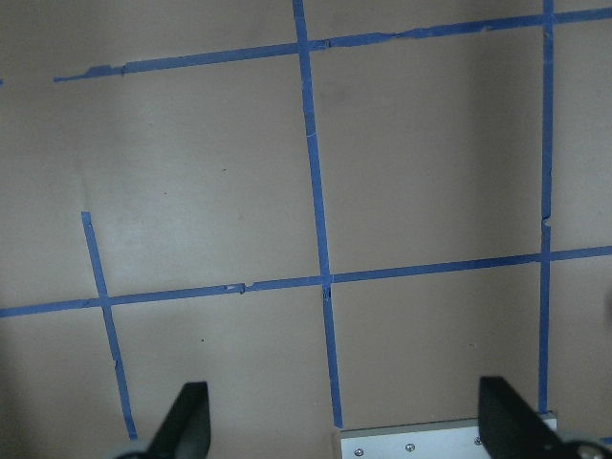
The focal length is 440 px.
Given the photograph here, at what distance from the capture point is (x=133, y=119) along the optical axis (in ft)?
1.478

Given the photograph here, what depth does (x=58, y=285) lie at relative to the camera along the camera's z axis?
49.1 cm

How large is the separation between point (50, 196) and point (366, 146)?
33.6 cm

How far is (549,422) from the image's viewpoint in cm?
52.0

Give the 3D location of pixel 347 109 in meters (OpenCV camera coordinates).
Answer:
(0.040, -0.121, 0.448)

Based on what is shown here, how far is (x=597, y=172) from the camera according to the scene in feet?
1.510

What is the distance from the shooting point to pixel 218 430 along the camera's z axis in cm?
53.1

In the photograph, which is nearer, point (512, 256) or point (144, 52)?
point (144, 52)

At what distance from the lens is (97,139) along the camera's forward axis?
45.5 centimetres

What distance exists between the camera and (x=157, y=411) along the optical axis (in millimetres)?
526

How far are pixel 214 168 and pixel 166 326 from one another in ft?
0.615

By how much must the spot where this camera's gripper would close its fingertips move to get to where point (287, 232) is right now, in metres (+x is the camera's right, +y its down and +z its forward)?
(-0.034, -0.054, 0.316)

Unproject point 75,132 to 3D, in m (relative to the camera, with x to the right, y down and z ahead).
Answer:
(-0.238, -0.099, 0.454)

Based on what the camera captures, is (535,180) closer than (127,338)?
Yes

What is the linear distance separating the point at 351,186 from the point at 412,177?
0.064 metres

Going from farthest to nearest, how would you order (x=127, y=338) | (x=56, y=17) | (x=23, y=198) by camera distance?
(x=127, y=338) → (x=23, y=198) → (x=56, y=17)

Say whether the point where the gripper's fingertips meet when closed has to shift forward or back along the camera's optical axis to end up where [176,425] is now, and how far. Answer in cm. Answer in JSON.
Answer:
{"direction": "back", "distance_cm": 4.2}

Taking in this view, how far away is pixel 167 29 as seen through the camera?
431 mm

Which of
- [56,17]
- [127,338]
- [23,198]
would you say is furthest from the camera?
[127,338]

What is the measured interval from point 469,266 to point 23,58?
0.506 metres

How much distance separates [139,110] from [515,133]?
382mm

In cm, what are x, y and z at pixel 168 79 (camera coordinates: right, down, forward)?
(-13.8, -14.9, 44.2)

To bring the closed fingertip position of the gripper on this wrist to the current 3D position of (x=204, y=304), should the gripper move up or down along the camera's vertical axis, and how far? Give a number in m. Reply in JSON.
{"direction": "down", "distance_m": 0.026}

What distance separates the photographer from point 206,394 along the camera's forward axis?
0.471 ft

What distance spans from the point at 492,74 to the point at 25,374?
61.0 centimetres

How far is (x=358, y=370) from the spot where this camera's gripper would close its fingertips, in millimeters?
370

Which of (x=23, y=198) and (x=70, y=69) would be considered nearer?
(x=70, y=69)
